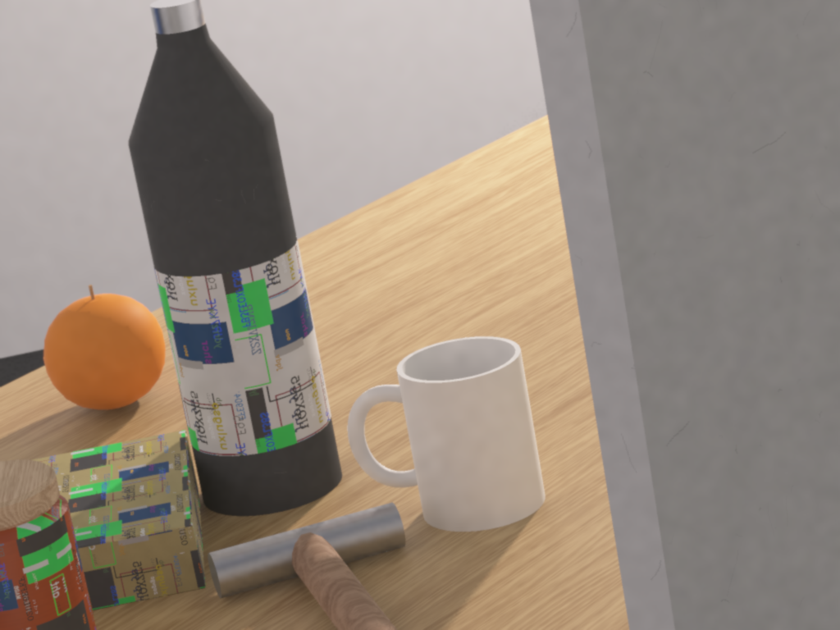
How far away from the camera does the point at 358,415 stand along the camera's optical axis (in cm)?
160.2

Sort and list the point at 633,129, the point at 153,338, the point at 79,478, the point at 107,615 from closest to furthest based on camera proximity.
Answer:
the point at 633,129, the point at 107,615, the point at 79,478, the point at 153,338

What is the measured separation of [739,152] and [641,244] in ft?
0.212

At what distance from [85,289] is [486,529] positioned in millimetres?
3138

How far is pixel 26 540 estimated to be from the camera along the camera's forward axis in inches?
55.40

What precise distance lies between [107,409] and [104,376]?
0.135 ft

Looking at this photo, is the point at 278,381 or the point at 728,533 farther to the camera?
the point at 278,381

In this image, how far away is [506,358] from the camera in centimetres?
160.8

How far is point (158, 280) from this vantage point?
1.643m

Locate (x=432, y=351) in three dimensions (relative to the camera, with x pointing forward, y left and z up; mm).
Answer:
(1617, -7, -22)

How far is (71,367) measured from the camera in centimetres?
185.4

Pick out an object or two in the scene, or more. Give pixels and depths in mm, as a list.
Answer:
- mug (461, 434): 1563 mm

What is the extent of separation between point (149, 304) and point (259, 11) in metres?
0.538

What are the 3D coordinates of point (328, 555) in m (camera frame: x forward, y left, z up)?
(1.520, 0.051, -0.134)

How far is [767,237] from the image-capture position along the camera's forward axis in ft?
3.193

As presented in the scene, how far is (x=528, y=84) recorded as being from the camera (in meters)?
4.671

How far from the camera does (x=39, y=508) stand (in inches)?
55.64

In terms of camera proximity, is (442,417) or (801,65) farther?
(442,417)
